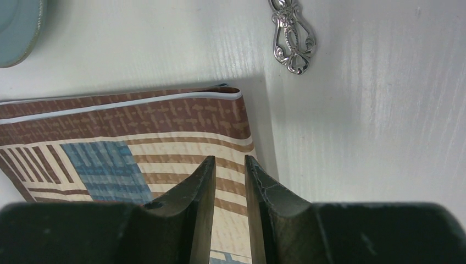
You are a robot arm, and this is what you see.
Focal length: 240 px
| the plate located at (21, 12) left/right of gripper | left |
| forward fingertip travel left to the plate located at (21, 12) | 10 centimeters |
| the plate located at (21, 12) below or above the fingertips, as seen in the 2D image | above |
